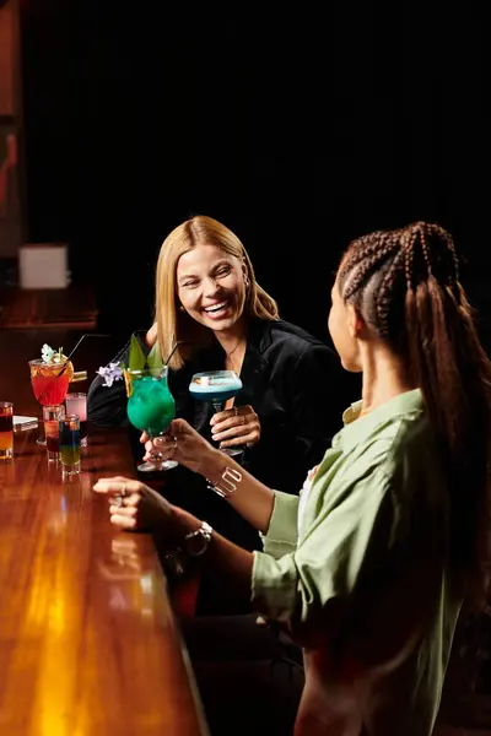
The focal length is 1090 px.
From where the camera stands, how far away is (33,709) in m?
1.33

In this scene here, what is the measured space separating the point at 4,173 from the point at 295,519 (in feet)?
15.9

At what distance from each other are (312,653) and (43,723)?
621 millimetres

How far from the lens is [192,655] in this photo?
272cm

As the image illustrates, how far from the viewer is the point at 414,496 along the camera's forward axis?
166 centimetres

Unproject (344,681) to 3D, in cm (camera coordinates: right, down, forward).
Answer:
(16, 51, 175)

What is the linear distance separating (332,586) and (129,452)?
1352mm

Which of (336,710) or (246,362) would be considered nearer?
(336,710)

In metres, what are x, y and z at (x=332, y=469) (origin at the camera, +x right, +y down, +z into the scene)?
(0.14, 0.17, 1.80)

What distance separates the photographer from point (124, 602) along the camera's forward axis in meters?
1.72

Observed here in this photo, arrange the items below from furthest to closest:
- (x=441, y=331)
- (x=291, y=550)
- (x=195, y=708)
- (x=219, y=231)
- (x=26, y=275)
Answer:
(x=26, y=275), (x=219, y=231), (x=291, y=550), (x=441, y=331), (x=195, y=708)

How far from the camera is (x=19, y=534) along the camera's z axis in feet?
6.99

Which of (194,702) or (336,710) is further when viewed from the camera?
(336,710)

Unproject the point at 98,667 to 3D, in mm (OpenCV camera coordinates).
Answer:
(-197, 403, 1458)

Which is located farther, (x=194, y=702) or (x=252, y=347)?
(x=252, y=347)

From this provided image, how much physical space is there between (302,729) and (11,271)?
189 inches

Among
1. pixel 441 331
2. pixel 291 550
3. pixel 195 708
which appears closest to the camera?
pixel 195 708

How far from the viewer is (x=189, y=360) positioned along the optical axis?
11.3 feet

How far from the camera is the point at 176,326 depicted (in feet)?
11.3

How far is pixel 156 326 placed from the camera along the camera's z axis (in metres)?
3.47

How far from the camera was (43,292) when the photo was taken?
597cm

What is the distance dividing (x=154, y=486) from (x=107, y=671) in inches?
72.7

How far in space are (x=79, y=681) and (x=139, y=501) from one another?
0.46m
